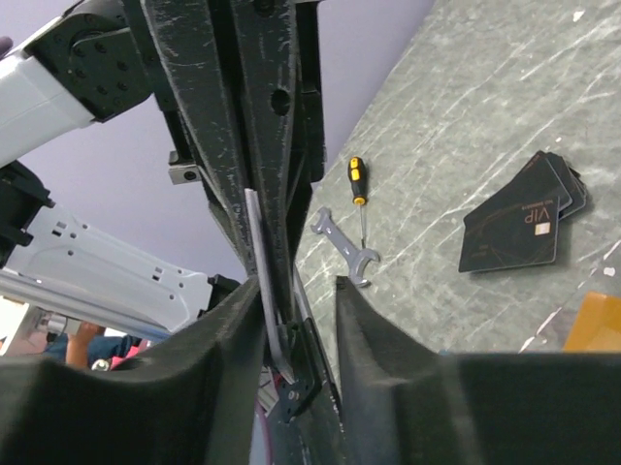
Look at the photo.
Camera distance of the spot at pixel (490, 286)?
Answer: 33.9cm
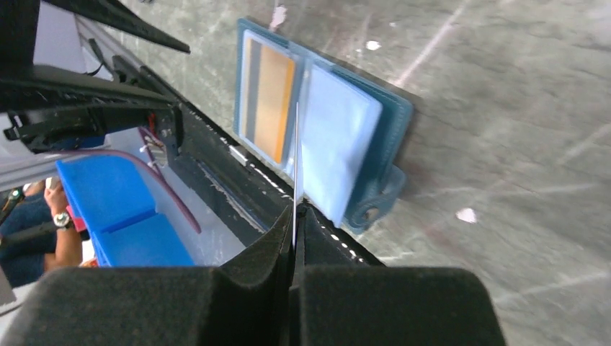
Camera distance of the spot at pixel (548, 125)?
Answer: 12.9cm
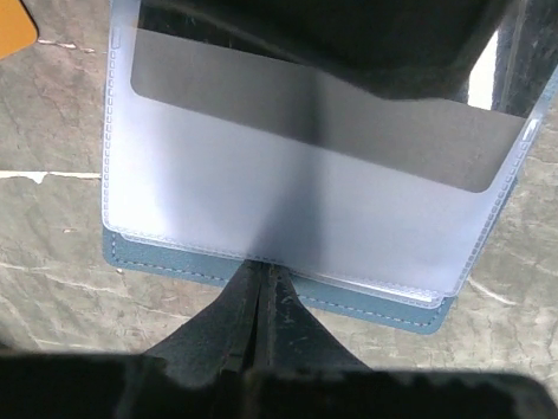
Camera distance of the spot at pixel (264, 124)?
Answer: 11.7cm
